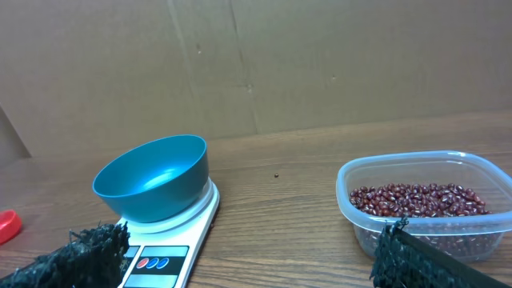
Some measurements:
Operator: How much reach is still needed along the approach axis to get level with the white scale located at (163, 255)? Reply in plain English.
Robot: The approach-axis offset between the TCP and the white scale located at (163, 255) is 16.2 cm.
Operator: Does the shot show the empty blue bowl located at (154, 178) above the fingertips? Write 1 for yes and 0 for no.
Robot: 1.
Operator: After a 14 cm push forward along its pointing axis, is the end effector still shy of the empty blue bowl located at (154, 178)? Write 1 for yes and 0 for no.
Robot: 1
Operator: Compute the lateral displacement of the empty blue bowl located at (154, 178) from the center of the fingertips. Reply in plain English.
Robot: Lining my fingers up with the empty blue bowl located at (154, 178) takes a sideways move of 17.5 cm to the left.
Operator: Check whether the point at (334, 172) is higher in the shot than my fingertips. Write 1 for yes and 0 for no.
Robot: 1.
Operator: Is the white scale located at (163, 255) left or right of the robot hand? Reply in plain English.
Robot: With the gripper as reference, the white scale located at (163, 255) sits to the left.
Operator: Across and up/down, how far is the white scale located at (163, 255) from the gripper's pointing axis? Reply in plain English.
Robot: The alignment correction needed for the white scale located at (163, 255) in the tool frame is 11.4 cm to the left and 19.1 cm down.
